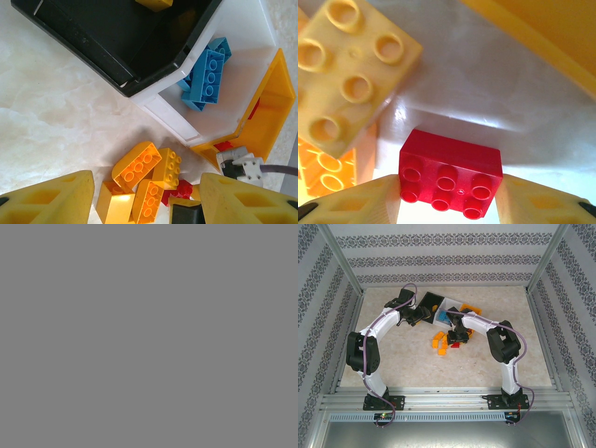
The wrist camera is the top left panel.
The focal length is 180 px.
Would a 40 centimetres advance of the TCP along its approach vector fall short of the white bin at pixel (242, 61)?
no

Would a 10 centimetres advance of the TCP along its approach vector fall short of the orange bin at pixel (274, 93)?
yes

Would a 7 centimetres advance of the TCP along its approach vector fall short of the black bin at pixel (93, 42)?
yes

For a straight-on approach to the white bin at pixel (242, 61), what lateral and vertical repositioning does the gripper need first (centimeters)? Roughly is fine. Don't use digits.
fourteen centimetres to the right / two centimetres up

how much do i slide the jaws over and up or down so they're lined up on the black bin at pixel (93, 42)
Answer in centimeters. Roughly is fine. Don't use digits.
five centimetres to the left / six centimetres up

